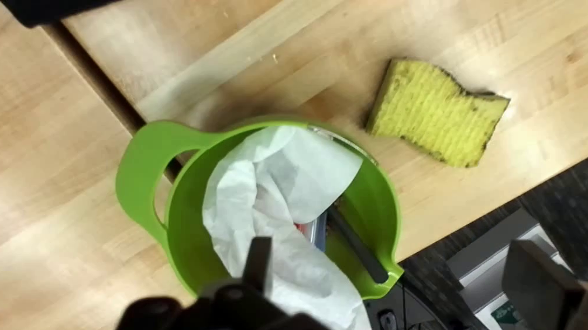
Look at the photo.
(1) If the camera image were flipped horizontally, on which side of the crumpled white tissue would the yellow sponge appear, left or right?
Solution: left
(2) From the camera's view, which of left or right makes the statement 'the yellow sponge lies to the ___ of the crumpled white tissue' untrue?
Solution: left
